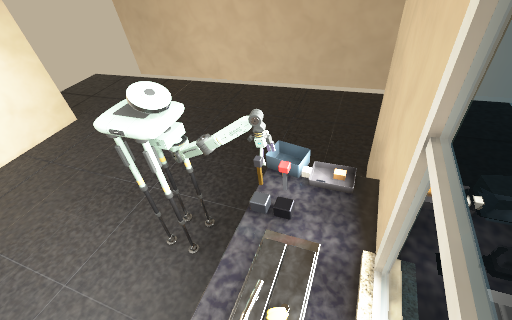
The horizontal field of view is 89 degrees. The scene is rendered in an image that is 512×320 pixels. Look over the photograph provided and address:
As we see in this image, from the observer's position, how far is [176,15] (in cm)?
476.6

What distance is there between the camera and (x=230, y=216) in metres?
2.62

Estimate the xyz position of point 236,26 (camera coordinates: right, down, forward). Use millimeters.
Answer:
(-336, -2297, 4491)

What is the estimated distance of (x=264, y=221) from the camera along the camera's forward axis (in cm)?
143.6

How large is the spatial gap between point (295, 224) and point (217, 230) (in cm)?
129.0

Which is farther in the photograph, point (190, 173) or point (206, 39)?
point (206, 39)

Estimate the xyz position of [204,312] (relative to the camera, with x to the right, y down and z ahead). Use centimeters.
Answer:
(-21.9, 64.9, 111.1)

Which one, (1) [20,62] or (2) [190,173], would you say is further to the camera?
(1) [20,62]

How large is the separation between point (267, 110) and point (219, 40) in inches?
69.03

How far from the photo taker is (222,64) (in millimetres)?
5064

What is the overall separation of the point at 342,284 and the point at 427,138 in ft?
2.52

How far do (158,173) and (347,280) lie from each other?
1293 millimetres

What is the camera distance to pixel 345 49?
4091 millimetres

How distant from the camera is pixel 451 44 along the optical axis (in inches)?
24.66

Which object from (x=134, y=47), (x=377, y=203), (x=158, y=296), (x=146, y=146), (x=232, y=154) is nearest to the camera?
(x=377, y=203)

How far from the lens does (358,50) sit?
13.231ft

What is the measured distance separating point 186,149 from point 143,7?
15.331ft

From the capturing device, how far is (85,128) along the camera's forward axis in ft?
14.12

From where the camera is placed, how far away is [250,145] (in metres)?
3.48

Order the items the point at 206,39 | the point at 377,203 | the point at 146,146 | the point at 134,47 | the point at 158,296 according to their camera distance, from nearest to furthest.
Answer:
the point at 377,203 < the point at 146,146 < the point at 158,296 < the point at 206,39 < the point at 134,47

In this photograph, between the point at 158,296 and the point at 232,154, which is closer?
the point at 158,296

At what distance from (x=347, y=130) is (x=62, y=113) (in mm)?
4544

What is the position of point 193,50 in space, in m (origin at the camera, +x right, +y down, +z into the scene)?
(-1.222, -2.141, 5.102)
